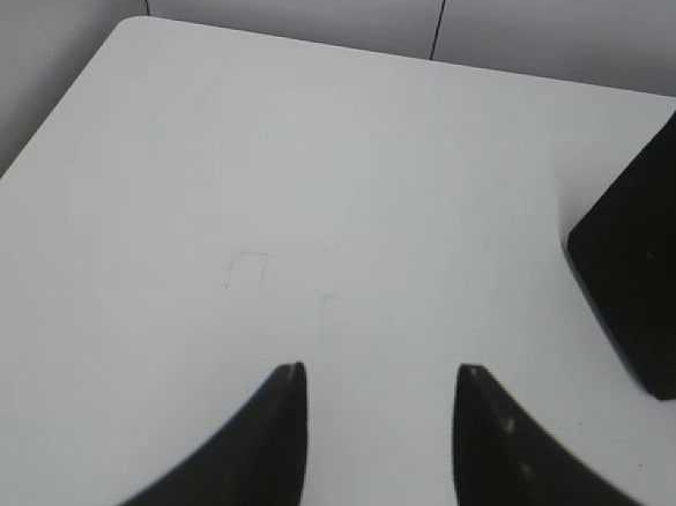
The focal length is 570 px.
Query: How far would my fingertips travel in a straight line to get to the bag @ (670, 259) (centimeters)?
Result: 33.1 cm
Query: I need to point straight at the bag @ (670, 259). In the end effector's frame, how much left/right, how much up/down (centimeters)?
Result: right by 19.6 cm and down by 6.5 cm
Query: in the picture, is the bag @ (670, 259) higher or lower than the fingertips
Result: higher
